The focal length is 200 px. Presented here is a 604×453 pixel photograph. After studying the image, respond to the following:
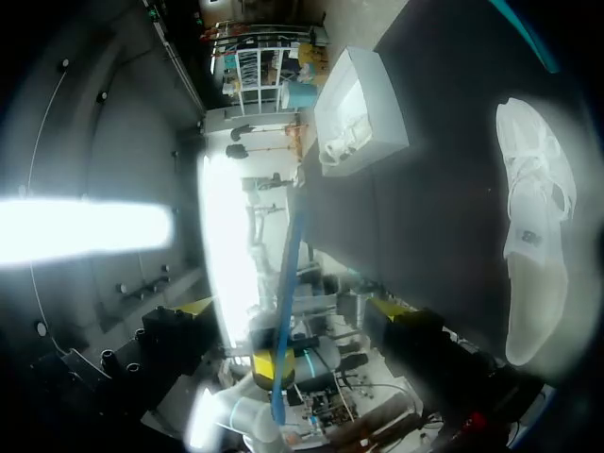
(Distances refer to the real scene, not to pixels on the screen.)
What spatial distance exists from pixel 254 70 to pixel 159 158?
2578 millimetres

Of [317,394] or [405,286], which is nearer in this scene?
[405,286]

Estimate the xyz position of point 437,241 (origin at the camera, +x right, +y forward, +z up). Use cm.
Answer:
(28.4, 32.4, -2.4)

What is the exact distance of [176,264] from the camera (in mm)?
3721

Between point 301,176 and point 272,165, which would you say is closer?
point 301,176

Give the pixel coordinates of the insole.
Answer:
(536,307)

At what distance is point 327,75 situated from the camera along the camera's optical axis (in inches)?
88.48

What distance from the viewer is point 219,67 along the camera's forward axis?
3573 mm

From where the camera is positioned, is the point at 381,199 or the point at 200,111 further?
the point at 200,111

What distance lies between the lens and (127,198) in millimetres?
2272

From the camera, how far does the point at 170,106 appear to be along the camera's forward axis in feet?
9.991

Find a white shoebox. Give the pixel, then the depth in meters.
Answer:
(378, 103), 0.346 meters

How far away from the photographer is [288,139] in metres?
4.580

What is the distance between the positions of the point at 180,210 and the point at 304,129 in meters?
3.577

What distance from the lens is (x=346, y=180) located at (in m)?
0.746

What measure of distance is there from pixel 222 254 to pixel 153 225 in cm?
194.3

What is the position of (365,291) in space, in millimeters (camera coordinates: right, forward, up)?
(707, 1849, -624)

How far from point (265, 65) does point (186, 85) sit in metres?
1.818

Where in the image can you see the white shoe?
(533,236)

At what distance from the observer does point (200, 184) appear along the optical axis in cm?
449.2
